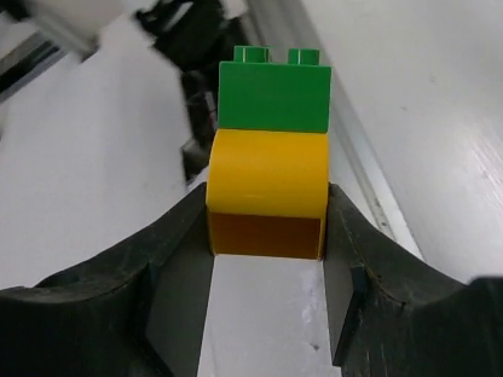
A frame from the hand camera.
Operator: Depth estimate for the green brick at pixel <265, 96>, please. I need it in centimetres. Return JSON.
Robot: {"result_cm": 13.5}
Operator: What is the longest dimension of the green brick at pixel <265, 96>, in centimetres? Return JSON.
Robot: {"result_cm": 3.1}
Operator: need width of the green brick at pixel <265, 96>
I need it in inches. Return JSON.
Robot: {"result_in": 0.7}
